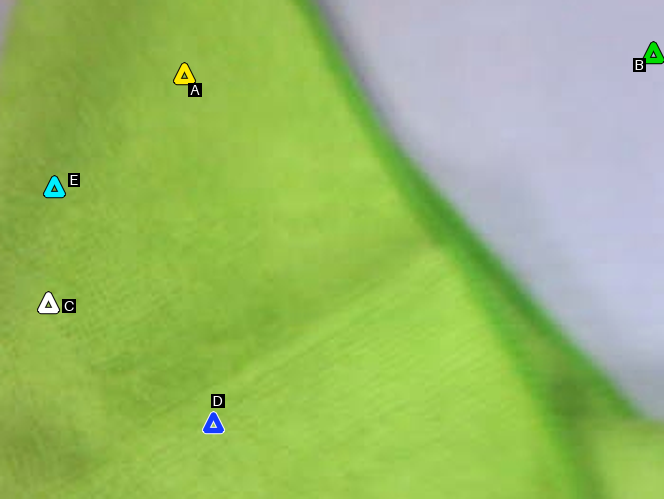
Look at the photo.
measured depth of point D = 185 mm
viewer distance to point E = 203 mm
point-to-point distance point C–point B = 151 mm
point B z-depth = 202 mm
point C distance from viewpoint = 200 mm
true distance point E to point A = 38 mm
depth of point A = 204 mm
